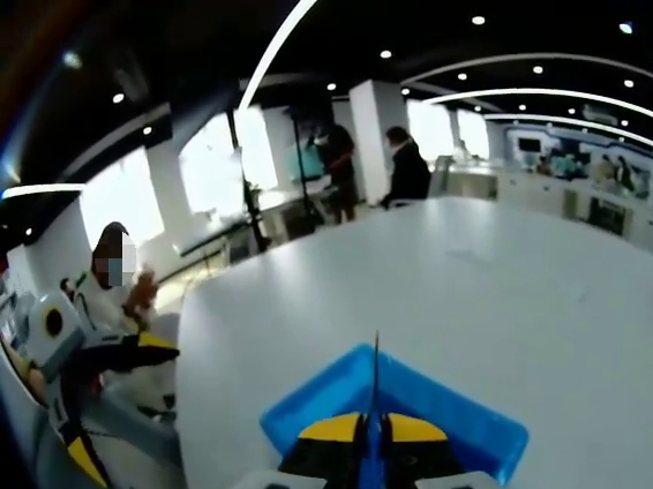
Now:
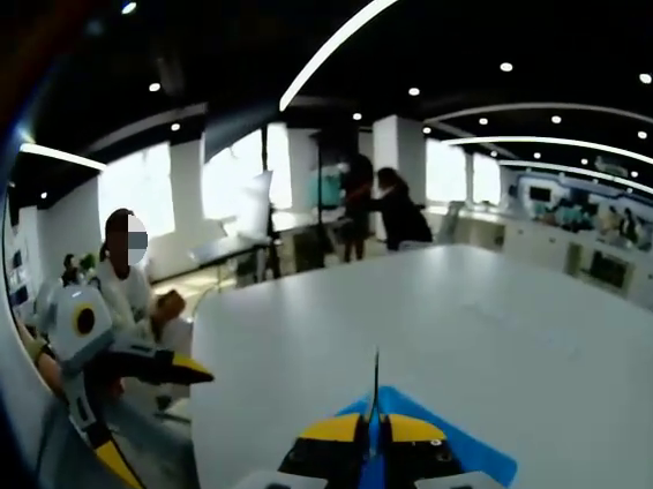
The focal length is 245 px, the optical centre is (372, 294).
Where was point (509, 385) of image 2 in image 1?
[516, 336]
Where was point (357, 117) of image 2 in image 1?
[331, 87]
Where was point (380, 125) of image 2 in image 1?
[356, 91]
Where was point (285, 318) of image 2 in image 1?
[270, 293]
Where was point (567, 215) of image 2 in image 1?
[559, 164]
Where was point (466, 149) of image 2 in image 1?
[449, 106]
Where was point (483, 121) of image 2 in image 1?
[463, 76]
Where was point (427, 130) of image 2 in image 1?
[406, 92]
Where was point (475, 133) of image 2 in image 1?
[456, 89]
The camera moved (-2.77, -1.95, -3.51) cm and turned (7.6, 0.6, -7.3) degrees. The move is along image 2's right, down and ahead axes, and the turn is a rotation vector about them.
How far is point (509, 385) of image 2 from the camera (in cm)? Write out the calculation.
In image 1: (516, 336)
Lens distortion: too large to triangulate
Depth ≈ 30.2 cm
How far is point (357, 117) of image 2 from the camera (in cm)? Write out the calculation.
In image 1: (331, 87)
Lens distortion: too large to triangulate
Depth ≈ 344.1 cm
